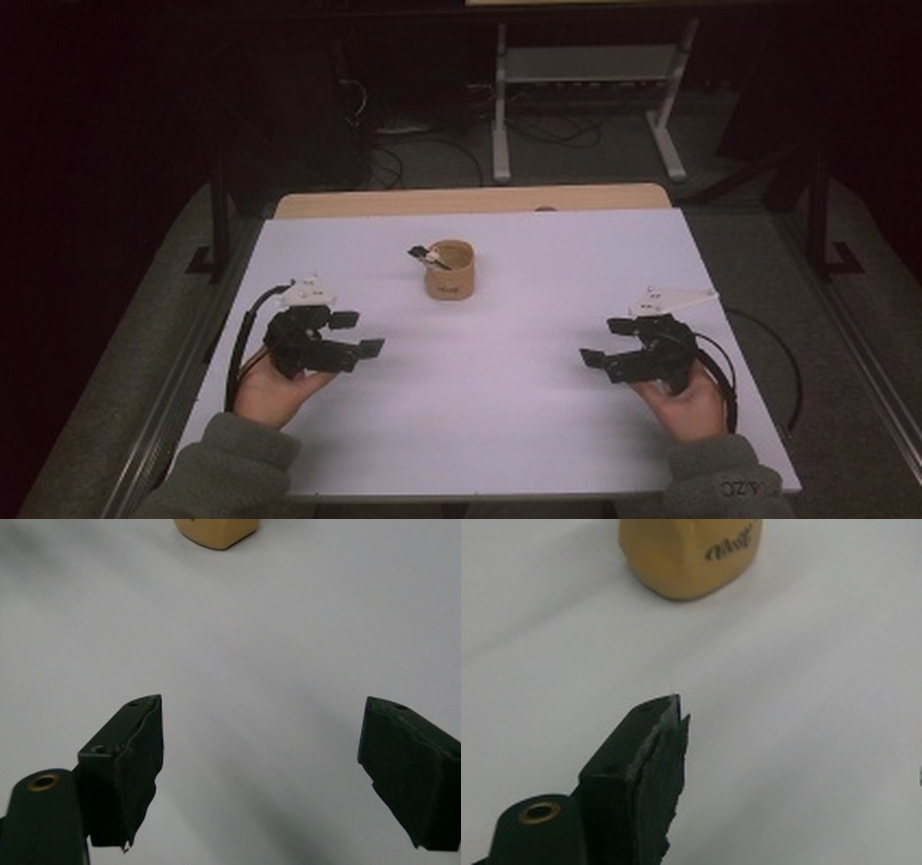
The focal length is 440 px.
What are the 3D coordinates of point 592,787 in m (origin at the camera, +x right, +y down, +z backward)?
(-0.015, 0.015, -0.072)

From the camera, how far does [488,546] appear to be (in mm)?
303

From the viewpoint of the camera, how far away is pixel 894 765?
20.4 centimetres

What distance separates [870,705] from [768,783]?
7.3 cm

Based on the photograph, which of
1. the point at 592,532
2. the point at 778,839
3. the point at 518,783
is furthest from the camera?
the point at 592,532

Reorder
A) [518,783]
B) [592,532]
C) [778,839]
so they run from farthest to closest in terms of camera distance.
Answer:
[592,532] → [518,783] → [778,839]

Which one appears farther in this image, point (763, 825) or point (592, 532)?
point (592, 532)

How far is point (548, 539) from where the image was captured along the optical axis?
30.4 centimetres

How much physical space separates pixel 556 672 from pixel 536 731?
3.5 centimetres

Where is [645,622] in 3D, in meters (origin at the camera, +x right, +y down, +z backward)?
(-0.025, -0.040, -0.261)

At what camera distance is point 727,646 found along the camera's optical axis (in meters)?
0.250

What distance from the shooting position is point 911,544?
29.2 cm

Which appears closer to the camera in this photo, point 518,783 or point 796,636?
point 518,783

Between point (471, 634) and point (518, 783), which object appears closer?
point (518, 783)

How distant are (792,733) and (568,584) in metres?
0.163

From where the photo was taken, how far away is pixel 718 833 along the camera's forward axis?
0.193 metres

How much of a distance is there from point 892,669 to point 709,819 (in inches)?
5.24

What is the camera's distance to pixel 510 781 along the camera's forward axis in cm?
21.4

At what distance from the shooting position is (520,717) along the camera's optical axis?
0.233 metres

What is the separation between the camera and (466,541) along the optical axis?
30.6 centimetres

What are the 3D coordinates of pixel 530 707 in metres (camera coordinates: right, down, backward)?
(-0.079, 0.008, -0.235)

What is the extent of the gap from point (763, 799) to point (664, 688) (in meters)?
0.078

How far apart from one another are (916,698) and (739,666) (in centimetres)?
9.9
